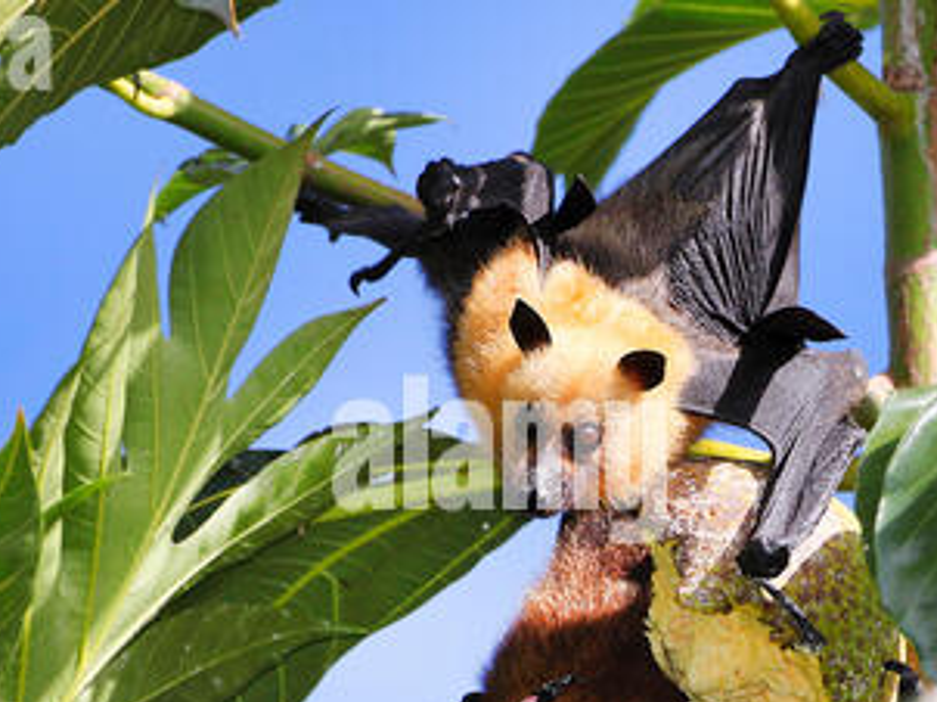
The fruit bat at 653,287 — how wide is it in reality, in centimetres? 18.5
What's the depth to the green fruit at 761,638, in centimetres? 72.3
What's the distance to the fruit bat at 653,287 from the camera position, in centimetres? 78.9
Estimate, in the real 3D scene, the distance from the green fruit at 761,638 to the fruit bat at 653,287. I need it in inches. 5.3
